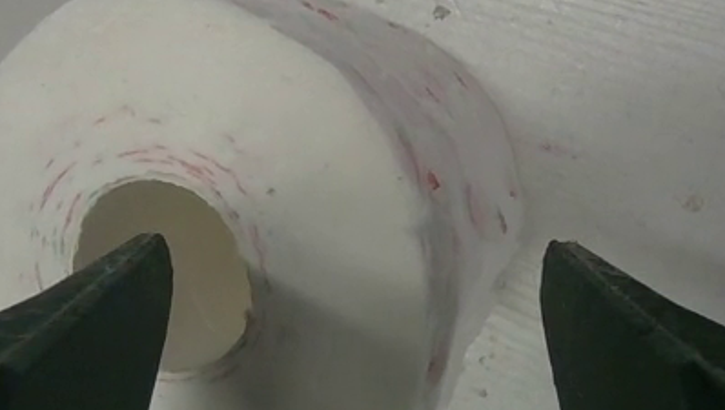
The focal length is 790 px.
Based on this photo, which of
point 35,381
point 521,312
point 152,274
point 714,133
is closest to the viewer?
point 35,381

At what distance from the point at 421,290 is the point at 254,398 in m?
0.040

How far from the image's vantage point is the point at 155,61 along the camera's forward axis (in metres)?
0.147

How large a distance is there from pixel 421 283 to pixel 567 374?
28mm

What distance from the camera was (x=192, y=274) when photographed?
154mm

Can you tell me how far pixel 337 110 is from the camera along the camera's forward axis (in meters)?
0.138

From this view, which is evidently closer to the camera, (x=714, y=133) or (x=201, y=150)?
(x=201, y=150)

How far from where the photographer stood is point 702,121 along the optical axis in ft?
0.736

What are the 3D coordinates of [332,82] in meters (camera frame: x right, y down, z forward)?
(-0.005, -0.021, 0.138)

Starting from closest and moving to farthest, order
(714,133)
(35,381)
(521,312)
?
(35,381) < (714,133) < (521,312)

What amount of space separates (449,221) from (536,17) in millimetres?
109

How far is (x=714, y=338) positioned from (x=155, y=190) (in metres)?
0.102

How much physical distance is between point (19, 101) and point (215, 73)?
0.046 metres

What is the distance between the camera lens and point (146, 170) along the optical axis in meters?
0.152

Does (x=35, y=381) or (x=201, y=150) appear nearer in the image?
(x=35, y=381)

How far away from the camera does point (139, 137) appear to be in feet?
0.496

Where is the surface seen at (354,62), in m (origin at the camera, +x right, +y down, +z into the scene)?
(-0.002, -0.027, 0.147)

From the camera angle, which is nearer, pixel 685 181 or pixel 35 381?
pixel 35 381

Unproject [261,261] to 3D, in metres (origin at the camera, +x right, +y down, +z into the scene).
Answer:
(-0.019, 0.010, 0.147)

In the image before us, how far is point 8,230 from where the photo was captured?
0.166 meters

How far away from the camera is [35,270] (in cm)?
16.5

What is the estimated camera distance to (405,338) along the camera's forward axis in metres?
0.141

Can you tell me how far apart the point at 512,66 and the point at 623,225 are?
0.058m
